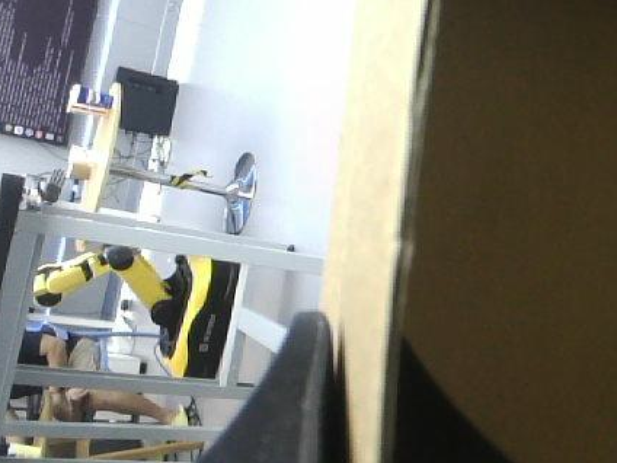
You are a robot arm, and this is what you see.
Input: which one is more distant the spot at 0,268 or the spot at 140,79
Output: spot at 140,79
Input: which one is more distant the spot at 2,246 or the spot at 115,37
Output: spot at 115,37
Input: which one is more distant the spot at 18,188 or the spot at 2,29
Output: spot at 2,29
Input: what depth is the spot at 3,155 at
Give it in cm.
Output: 492
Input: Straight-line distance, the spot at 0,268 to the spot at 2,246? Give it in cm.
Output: 5
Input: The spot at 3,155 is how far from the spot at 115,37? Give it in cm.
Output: 109
